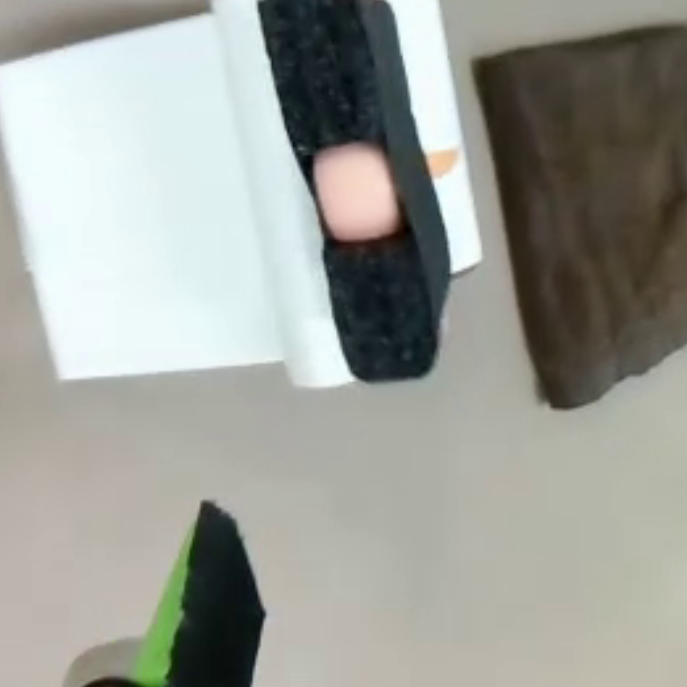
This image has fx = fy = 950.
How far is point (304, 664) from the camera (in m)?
0.357
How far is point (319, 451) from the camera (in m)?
0.358
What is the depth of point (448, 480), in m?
0.402
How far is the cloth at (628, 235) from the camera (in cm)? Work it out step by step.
Actual span ~ 16.2 cm
Endpoints: (592, 41), (652, 365)
Span in pixels = sqrt((652 - 592)**2 + (365 - 41)**2) = 330 px
Distance from the camera = focal length * actual span / span in pixels = 950 * 16.2 / 330 = 46.6 cm
